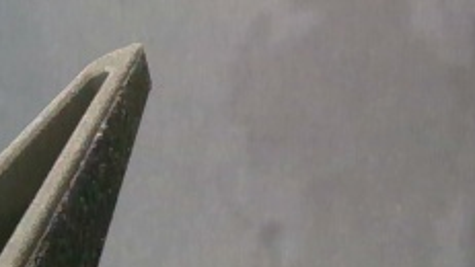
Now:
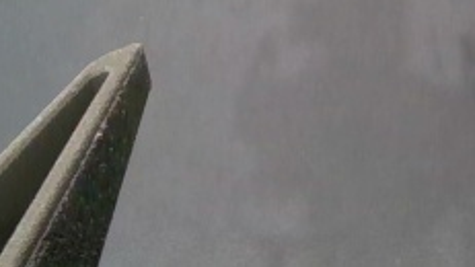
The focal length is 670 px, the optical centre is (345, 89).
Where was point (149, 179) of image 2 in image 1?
hidden
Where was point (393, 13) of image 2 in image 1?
out of view
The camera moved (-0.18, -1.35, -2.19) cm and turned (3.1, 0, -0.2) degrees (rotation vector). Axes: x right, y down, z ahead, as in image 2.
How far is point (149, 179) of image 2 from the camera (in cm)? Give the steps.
In image 1: hidden, so can't triangulate
Depth ≈ 33.9 cm
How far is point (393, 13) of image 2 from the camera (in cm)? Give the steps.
In image 1: out of view, so can't triangulate
Depth ≈ 36.0 cm
